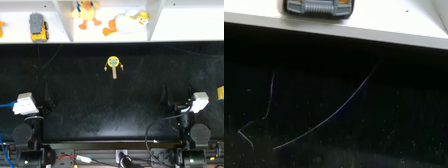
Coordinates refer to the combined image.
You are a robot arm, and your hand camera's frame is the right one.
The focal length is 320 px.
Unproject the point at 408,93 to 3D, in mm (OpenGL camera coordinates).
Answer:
(79, -9, -387)

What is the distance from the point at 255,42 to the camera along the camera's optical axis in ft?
1.387

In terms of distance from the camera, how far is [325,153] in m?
0.300

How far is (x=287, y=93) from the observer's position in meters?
0.354

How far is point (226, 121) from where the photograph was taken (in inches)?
12.12

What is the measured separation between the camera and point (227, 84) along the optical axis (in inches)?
13.79

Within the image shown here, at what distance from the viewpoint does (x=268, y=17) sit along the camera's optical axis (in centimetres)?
29.1

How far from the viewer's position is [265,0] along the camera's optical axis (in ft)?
1.026

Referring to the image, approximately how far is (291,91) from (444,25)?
167mm

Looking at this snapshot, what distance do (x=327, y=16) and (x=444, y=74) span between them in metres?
0.197

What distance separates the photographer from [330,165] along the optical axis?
0.291 meters

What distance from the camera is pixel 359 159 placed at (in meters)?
0.302

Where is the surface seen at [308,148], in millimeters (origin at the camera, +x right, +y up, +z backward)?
(-26, -59, -301)

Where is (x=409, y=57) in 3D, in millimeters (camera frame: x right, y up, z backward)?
(93, 35, -442)

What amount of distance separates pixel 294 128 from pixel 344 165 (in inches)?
2.34

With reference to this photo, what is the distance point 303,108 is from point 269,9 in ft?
0.359

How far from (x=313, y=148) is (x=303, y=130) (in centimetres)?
2.2
